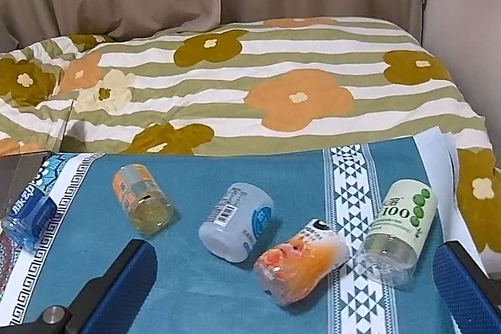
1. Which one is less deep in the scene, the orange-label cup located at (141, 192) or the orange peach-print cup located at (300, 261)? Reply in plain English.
Comparing how far the orange-label cup located at (141, 192) and the orange peach-print cup located at (300, 261) are from the camera, the nearer is the orange peach-print cup.
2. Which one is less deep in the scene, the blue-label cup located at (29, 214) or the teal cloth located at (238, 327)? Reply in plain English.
Comparing how far the blue-label cup located at (29, 214) and the teal cloth located at (238, 327) are from the camera, the nearer is the teal cloth.
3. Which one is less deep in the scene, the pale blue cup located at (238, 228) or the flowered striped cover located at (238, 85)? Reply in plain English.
Comparing how far the pale blue cup located at (238, 228) and the flowered striped cover located at (238, 85) are from the camera, the nearer is the pale blue cup.
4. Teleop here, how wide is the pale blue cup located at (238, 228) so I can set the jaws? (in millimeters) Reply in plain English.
A grasp on the pale blue cup located at (238, 228) requires a jaw opening of about 58 millimeters.
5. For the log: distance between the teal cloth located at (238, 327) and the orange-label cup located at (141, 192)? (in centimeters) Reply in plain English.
The estimated distance from the orange-label cup located at (141, 192) to the teal cloth located at (238, 327) is 19.2 centimeters.
